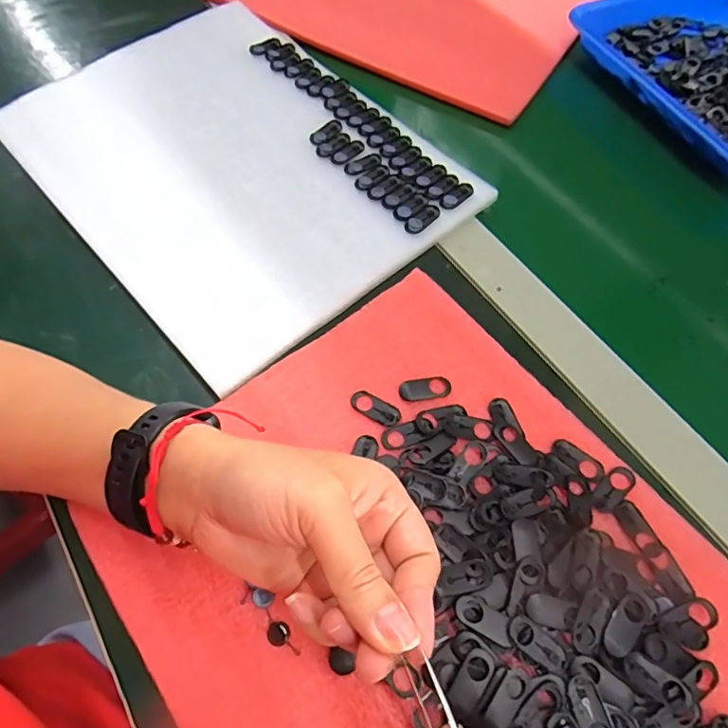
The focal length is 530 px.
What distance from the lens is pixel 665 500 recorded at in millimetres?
296

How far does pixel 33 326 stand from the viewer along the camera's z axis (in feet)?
1.179

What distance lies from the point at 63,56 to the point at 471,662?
60.0cm

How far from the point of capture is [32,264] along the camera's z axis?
1.264ft

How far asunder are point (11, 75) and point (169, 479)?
477 millimetres

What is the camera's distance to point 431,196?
0.401 meters

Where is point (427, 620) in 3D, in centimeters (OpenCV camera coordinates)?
(2.4, 9.4, 19.5)

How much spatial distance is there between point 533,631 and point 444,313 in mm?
194

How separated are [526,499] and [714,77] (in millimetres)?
452

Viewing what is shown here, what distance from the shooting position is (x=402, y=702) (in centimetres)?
25.1

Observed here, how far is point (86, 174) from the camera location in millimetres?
413

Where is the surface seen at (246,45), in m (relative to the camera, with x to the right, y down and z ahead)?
(-0.107, -0.293, 0.488)

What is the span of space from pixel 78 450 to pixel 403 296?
0.713 feet

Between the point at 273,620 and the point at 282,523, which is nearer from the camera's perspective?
the point at 282,523

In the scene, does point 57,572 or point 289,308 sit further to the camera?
point 57,572

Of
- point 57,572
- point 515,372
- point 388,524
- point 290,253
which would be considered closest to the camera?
point 388,524

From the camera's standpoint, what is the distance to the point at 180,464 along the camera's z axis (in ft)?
0.735

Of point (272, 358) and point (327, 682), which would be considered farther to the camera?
point (272, 358)

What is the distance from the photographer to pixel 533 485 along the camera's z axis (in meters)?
0.292

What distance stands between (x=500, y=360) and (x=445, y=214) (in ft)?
0.408

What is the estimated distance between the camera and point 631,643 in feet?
0.832

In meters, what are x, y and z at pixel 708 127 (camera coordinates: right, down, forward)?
(0.290, -0.199, 0.448)

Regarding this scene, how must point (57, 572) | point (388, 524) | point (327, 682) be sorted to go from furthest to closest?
point (57, 572) > point (327, 682) > point (388, 524)
